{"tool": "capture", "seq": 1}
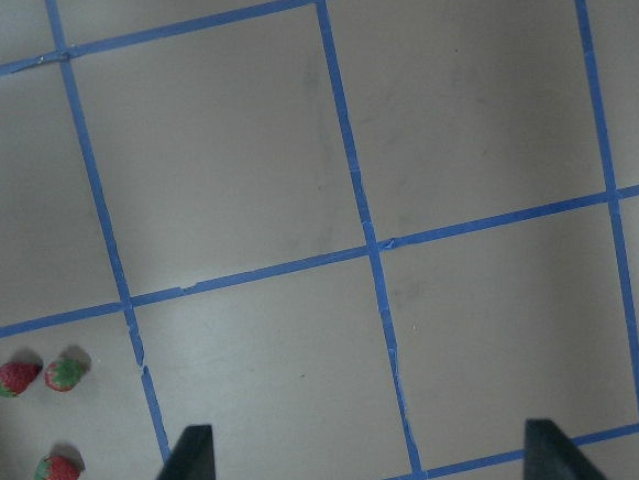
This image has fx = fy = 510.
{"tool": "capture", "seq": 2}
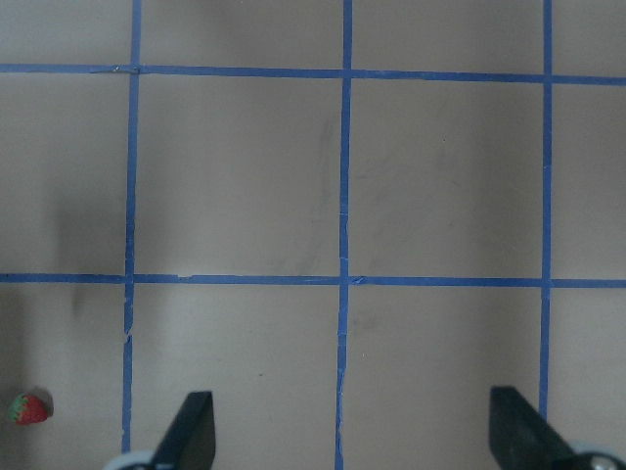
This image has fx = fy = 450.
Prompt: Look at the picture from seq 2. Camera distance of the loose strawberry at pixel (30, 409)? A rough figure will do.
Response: 19 inches or so.

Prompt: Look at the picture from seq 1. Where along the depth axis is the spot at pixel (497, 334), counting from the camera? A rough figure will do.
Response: It's roughly 20 inches from the lens.

